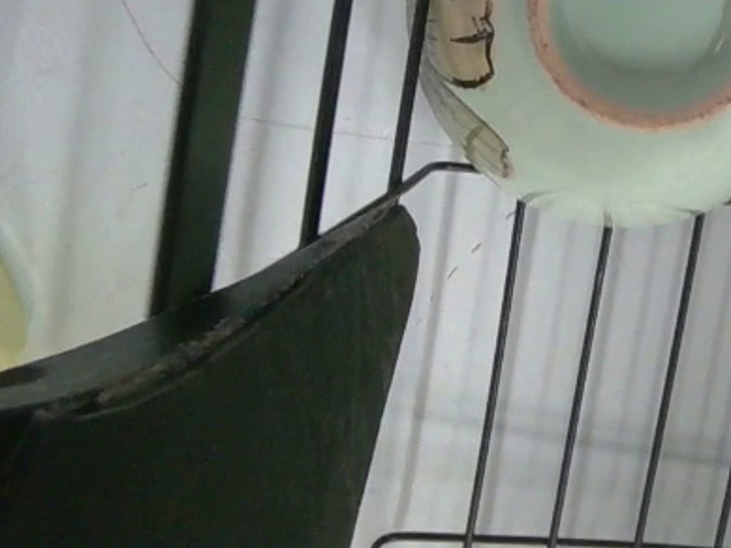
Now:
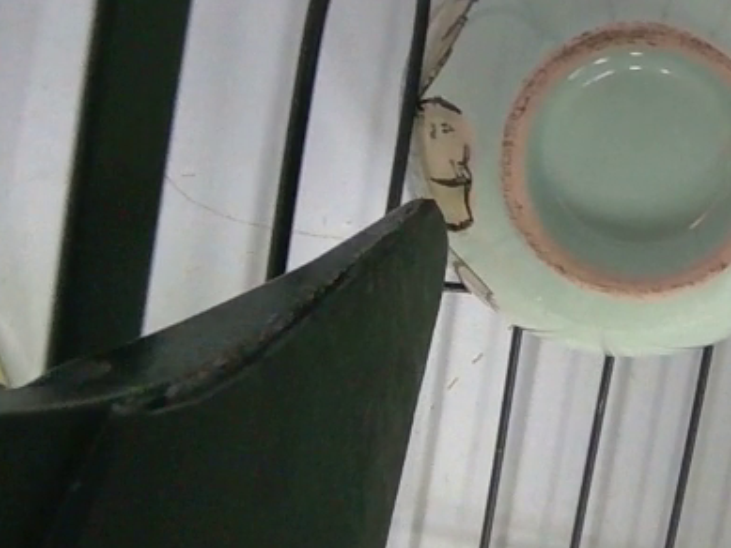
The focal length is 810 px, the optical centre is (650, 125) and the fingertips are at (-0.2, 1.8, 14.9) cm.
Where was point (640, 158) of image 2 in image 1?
[653, 2]
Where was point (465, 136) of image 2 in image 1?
out of view
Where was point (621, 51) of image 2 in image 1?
out of view
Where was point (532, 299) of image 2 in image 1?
[546, 154]
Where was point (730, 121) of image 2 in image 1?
out of view
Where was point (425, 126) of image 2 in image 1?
out of view
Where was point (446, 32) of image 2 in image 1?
out of view
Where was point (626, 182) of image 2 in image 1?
[639, 26]
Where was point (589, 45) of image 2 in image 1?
out of view
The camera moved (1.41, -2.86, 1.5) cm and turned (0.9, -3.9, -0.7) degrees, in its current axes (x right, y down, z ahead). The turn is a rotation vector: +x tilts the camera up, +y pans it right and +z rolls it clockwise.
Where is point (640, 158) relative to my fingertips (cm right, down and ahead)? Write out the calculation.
Match in image 1: (653, 2)
Lens distortion: small
With the camera's turn undone = (653, 2) rotated by (-0.9, 3.9, 0.7) degrees = (710, 15)
Parallax in y = 15 - 158 = -143 px
Pixels from centre = 15 - 125 = -110 px
Depth = (focal length * move down - pixels from centre * move ahead) / parallax = (810 * (-2.86) - (-110) * 1.5) / (-143) = (-2316.6 - (-165)) / (-143) = -2151.6 / (-143) = 15.0 cm
Right of the camera = (x - centre x) * depth / focal length = (640 - 650) * 15.0 / 810 = -0.2 cm
Down from the camera = (y - centre y) * depth / focal length = (158 - 125) * 15.0 / 810 = 0.6 cm
Offset = (right, down, depth) - fingertips = (-0.2, 0.6, 15.0) - (-0.2, 1.8, 14.9) = (0.0, -1.2, 0.1) cm
Between the fingers? maybe
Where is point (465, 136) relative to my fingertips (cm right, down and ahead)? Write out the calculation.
Match in image 1: out of view, so can't triangulate
Estimated depth ~ 16.1 cm
Right of the camera = (x - centre x) * depth / focal length = (465 - 650) * 16.1 / 810 = -3.7 cm
Down from the camera = (y - centre y) * depth / focal length = (136 - 125) * 16.1 / 810 = 0.2 cm
Offset = (right, down, depth) - fingertips = (-3.7, 0.2, 16.1) - (-0.2, 1.8, 14.9) = (-3.5, -1.6, 1.2) cm
Between the fingers? no
